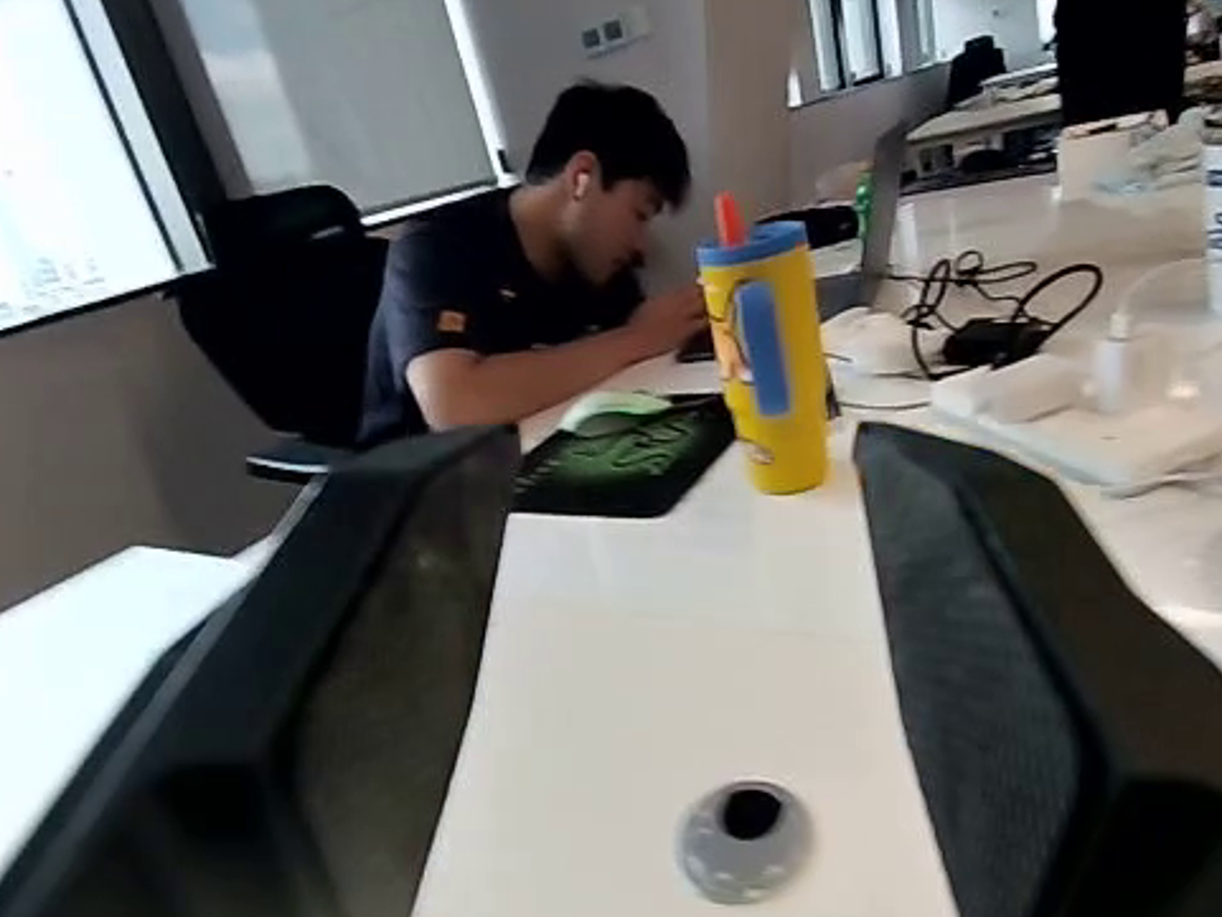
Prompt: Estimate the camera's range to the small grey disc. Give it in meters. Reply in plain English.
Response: Its depth is about 0.331 m.

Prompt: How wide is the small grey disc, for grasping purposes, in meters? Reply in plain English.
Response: I'd estimate 0.059 m.

